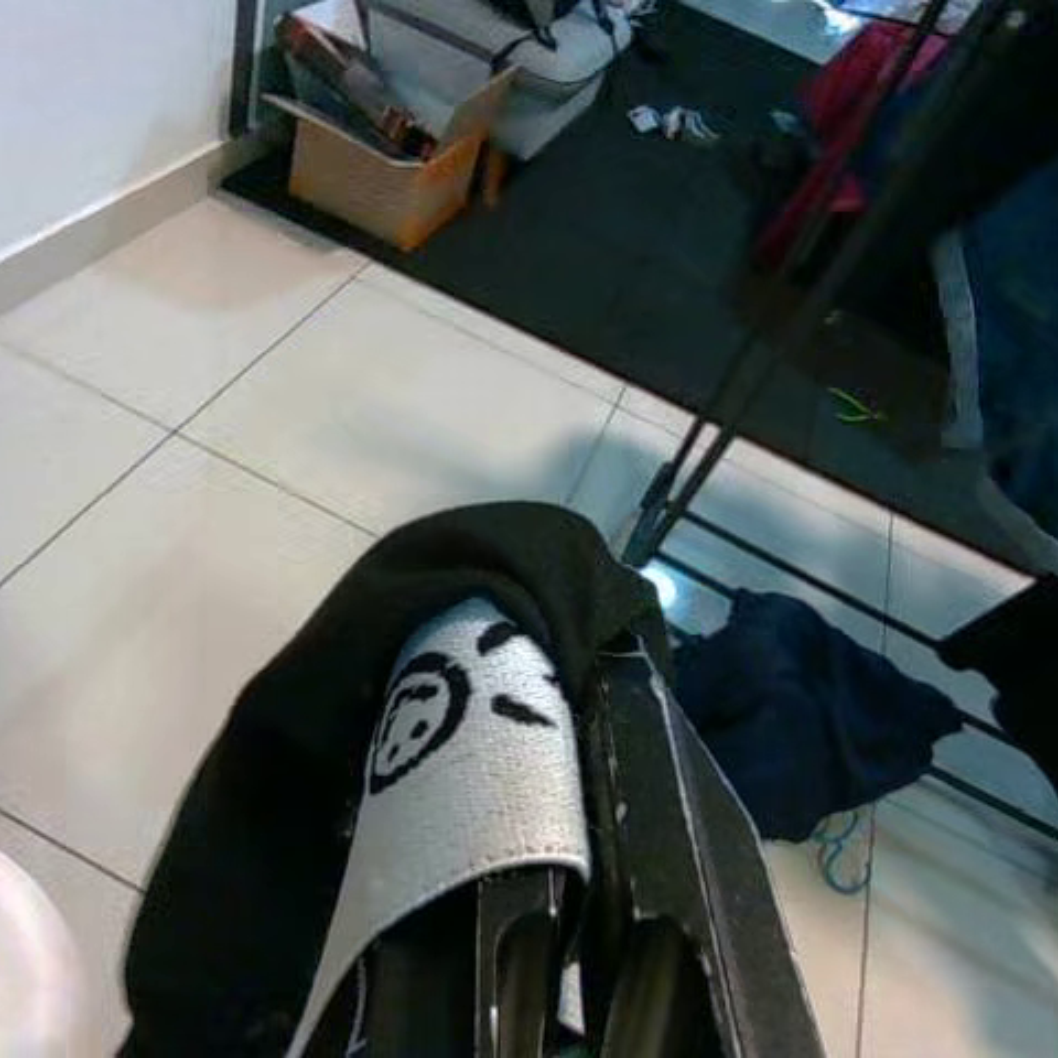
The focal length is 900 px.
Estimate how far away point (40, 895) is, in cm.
50.2
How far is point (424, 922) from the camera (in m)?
0.063
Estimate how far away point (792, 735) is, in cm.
100.5
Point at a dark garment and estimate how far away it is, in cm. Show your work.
Pixel: (814, 726)
Opposite edges: (719, 630), (882, 794)
Apparent span = sqrt((882 - 719)^2 + (794 - 630)^2) = 231 px
Physical span: about 25.9 cm
Distance from the camera = focal length * physical span / apparent span = 900 * 25.9 / 231 = 100.9 cm
